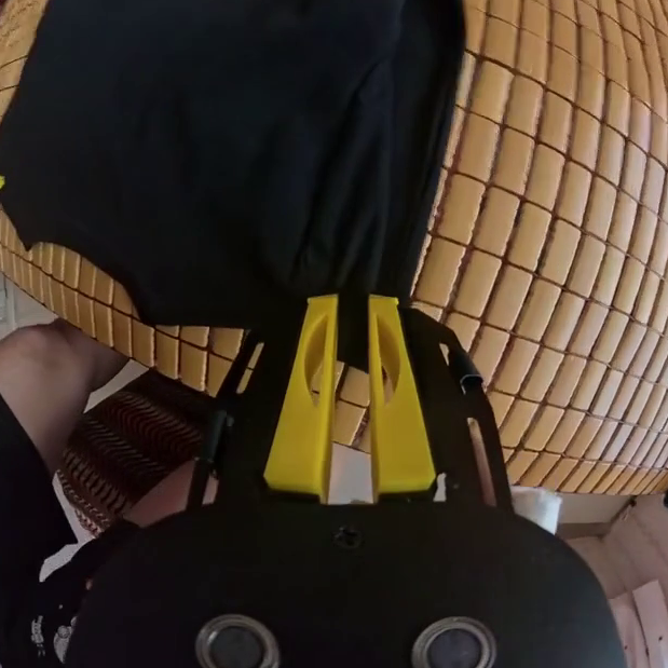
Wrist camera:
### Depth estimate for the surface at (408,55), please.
around 126 mm

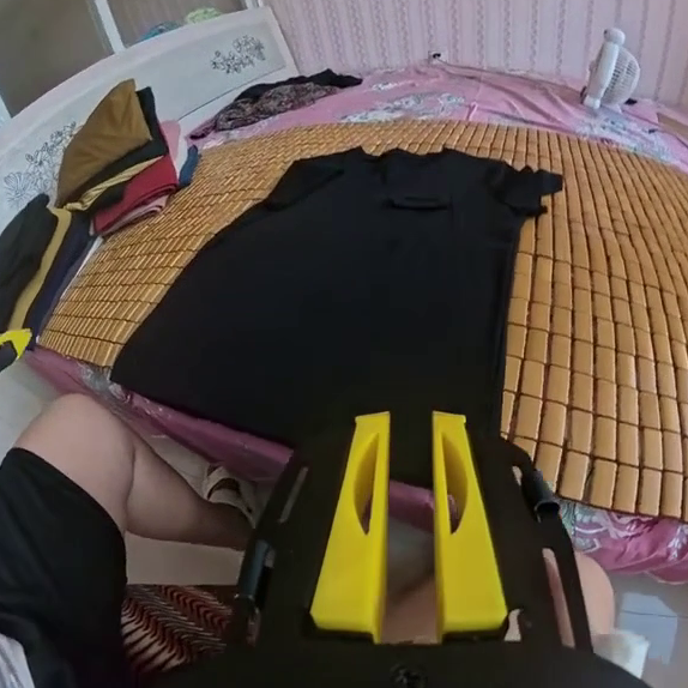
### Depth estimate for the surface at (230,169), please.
around 821 mm

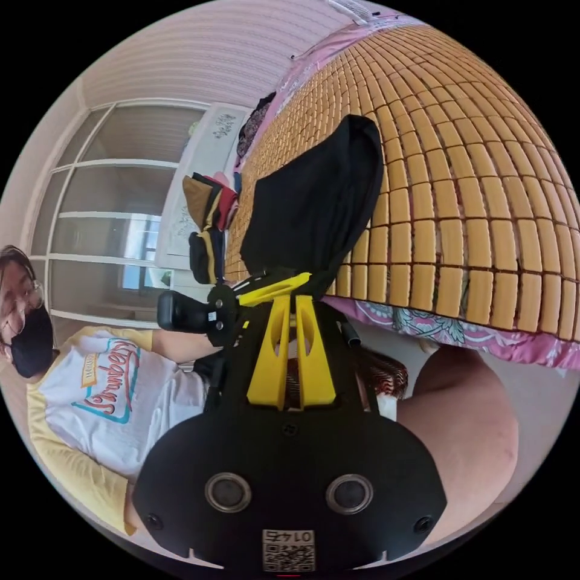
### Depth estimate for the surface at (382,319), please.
around 186 mm

